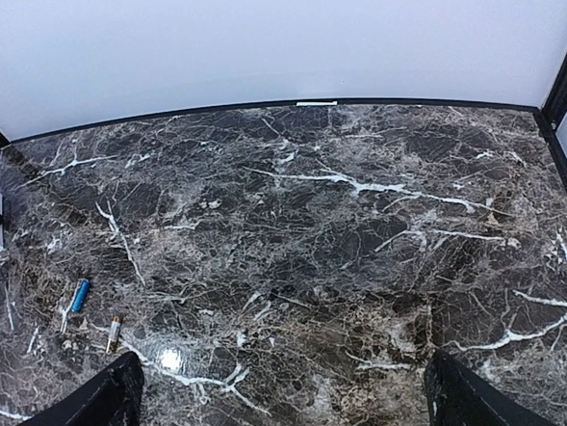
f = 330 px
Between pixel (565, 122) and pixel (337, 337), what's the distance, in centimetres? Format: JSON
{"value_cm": 49.5}
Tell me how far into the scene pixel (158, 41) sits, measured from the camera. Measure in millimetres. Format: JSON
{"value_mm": 411}
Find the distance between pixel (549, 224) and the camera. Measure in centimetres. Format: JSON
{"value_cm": 29.9}
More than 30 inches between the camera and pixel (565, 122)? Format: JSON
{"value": false}
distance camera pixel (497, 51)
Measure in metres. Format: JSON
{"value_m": 0.356}
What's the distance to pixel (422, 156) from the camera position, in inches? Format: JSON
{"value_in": 14.9}
